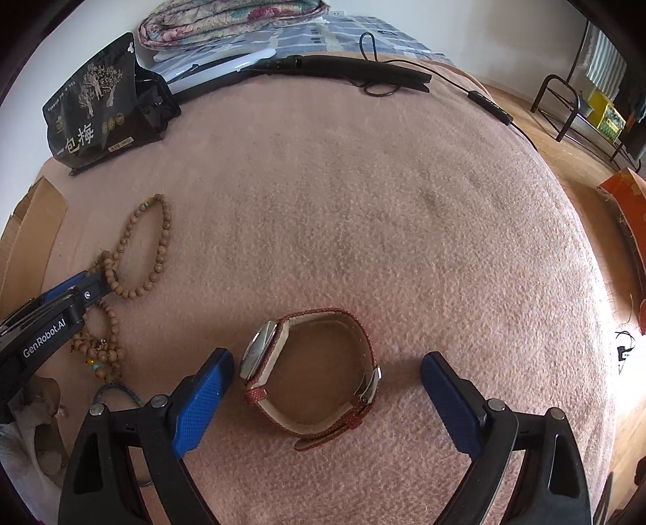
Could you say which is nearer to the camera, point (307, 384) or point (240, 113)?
point (307, 384)

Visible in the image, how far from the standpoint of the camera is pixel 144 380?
0.355 ft

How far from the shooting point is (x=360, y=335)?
0.10 meters

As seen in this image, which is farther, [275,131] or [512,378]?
[275,131]

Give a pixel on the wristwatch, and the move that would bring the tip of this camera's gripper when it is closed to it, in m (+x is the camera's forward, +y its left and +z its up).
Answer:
(311, 376), offset (-0.019, 0.007, -0.008)

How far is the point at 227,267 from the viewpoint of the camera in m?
0.13

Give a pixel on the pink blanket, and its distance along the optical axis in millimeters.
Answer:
(362, 194), 151 millimeters

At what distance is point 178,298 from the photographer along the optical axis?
5.00 inches

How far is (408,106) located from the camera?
0.667 feet

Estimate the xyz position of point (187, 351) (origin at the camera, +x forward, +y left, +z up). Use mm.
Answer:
(115, 74, -38)

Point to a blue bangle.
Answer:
(118, 394)

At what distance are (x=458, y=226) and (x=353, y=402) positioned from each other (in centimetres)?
12.1

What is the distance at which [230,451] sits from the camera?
96 millimetres

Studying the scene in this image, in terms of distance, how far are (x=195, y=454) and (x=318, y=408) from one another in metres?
0.07

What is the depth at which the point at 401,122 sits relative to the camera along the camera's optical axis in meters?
0.19

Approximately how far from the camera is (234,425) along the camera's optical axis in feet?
0.33

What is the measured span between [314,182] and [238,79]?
0.837ft

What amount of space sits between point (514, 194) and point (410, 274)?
133 millimetres

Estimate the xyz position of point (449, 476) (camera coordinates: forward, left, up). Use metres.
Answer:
(0.086, -0.064, -0.101)
